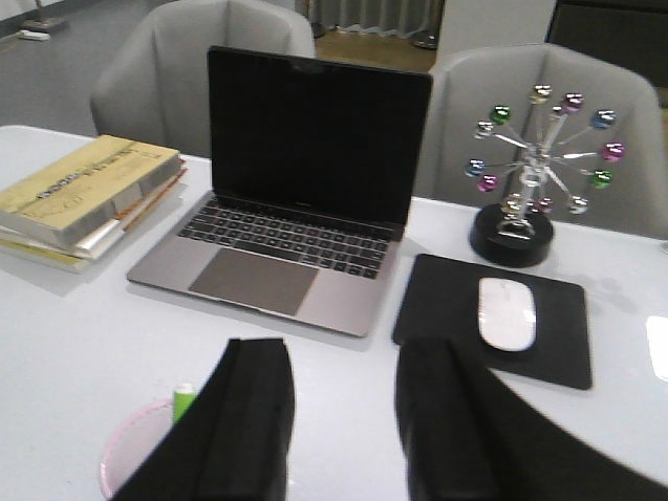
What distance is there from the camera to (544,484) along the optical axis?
6.6 cm

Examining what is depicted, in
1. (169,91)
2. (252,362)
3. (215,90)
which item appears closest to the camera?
(252,362)

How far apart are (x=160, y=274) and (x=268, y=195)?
20.1cm

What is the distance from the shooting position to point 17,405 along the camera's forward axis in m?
0.50

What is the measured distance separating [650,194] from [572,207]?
0.21 m

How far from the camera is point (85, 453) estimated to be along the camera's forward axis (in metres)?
0.46

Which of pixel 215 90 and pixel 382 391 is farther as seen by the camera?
pixel 215 90

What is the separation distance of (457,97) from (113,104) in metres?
0.69

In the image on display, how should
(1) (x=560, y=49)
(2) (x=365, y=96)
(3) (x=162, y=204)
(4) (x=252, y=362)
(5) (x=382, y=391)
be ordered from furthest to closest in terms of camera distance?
(1) (x=560, y=49) > (3) (x=162, y=204) > (2) (x=365, y=96) > (5) (x=382, y=391) > (4) (x=252, y=362)

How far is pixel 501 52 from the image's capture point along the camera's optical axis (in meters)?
0.88

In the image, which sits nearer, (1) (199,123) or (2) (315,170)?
(2) (315,170)

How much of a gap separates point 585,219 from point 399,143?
0.38m

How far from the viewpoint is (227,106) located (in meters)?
0.70

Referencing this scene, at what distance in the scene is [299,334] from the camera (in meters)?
0.57

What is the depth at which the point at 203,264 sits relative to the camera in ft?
2.11

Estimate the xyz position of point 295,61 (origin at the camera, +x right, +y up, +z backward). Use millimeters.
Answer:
(-49, 238, -646)

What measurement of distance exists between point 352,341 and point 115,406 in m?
0.24

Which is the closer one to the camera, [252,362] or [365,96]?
[252,362]

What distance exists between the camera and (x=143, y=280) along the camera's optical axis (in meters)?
0.62

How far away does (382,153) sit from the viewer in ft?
2.19

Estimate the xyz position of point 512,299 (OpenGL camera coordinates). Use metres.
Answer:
(0.202, -0.055, -0.590)

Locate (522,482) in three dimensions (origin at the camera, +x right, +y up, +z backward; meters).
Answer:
(0.024, -0.030, -0.068)

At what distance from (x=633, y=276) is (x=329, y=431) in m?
0.44
